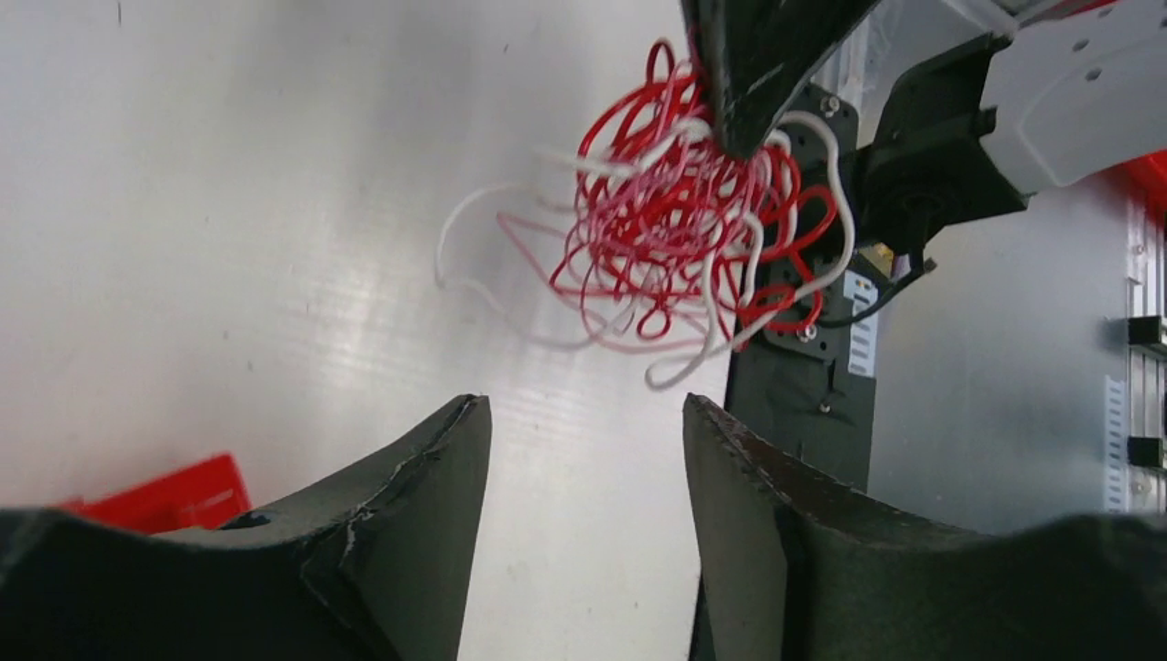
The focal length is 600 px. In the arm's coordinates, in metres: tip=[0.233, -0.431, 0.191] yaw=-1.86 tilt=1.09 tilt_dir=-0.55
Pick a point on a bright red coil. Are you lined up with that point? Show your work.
Bright red coil: pixel (658, 216)
Where the gripper would land, going straight down: (441, 419)
Gap right in the picture: about 0.032 m
Gap up in the picture: about 0.061 m
Picture right, in the arm's axes = (cos(yaw), sin(yaw)) = (cos(-1.86), sin(-1.86)) = (-0.285, -0.958)
Picture up, in the arm's axes = (-sin(yaw), cos(yaw)) = (0.958, -0.285)
Move = gap right * picture right + gap up * picture up = 0.032 * (-0.285, -0.958) + 0.061 * (0.958, -0.285) = (0.049, -0.048) m
Target = tip + move = (0.233, -0.431) + (0.049, -0.048) = (0.282, -0.479) m
Length of the move = sqrt(0.049^2 + (-0.048)^2) = 0.069 m
Lined up (within 0.02 m)? 0.069 >= 0.02, so no
